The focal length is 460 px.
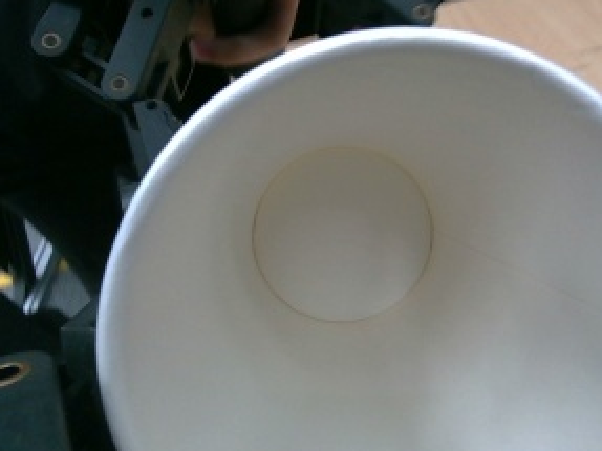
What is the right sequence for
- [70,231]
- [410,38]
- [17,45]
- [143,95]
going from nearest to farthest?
[410,38], [143,95], [17,45], [70,231]

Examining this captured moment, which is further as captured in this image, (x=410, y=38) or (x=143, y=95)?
(x=143, y=95)

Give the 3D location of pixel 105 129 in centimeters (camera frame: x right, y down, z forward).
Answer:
(-14.3, -7.1, 35.0)

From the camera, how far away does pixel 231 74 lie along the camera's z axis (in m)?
0.197

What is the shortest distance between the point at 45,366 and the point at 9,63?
0.308 m

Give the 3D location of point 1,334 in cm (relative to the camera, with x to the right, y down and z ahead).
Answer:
(-16.8, 6.2, 27.0)

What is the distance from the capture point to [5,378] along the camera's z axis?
66mm

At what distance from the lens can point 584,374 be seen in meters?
0.071

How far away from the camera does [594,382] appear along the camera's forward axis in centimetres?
6.9

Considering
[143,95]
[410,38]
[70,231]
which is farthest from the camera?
[70,231]

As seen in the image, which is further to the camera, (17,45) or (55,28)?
(17,45)

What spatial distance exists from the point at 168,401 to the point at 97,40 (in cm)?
11.9

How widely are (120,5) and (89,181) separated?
293mm

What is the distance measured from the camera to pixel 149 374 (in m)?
0.067

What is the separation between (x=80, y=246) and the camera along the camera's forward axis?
46.4 cm

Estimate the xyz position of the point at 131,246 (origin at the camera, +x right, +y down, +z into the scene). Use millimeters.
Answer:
(-22, 3, 61)

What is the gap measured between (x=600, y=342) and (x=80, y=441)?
7.8 cm

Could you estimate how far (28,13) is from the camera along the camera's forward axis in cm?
29.2

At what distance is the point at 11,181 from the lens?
0.382m

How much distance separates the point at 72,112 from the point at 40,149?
0.051m

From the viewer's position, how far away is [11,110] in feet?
1.059

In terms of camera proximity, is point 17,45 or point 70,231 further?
point 70,231

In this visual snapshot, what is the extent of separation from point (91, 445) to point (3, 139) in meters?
0.346
